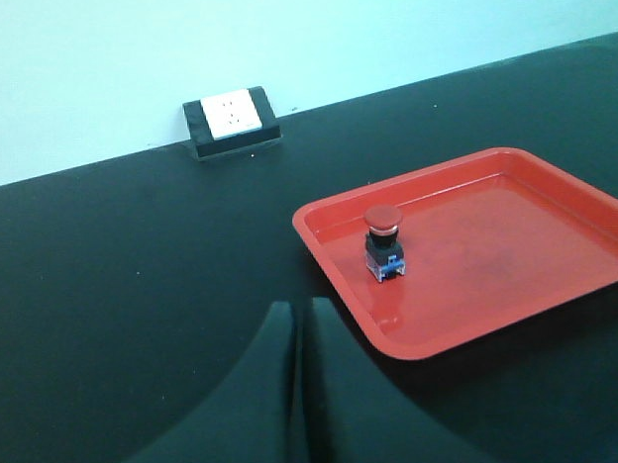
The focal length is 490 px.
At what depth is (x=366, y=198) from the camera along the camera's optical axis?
0.614 metres

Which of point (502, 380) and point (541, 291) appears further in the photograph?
point (541, 291)

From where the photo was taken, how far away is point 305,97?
92.2 centimetres

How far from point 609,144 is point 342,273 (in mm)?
454

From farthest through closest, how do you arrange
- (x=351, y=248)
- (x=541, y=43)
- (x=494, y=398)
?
(x=541, y=43)
(x=351, y=248)
(x=494, y=398)

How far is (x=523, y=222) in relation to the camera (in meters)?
0.575

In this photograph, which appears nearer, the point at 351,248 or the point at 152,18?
the point at 351,248

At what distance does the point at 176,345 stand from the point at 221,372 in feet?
0.200

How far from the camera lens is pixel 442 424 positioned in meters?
0.389

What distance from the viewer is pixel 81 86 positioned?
77.4cm

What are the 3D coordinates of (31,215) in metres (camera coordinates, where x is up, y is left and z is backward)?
(0.024, 0.411, -0.723)

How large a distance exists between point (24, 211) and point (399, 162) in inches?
22.36

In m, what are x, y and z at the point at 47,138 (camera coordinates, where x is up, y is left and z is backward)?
(0.153, 0.432, -0.800)

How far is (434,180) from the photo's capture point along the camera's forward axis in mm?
636

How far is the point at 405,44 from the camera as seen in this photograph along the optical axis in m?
0.933

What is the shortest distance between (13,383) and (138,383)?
0.407 ft

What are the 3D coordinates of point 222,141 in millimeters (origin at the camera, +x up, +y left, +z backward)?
(150, 145, -812)

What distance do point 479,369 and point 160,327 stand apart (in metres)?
0.307

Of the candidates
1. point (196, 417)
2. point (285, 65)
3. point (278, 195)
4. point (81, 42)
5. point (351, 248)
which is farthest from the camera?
point (285, 65)

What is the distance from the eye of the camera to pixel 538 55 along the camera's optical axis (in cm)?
102.5

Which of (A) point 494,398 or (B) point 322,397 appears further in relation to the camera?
(A) point 494,398

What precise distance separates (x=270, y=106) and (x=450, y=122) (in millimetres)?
307

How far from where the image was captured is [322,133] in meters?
0.843
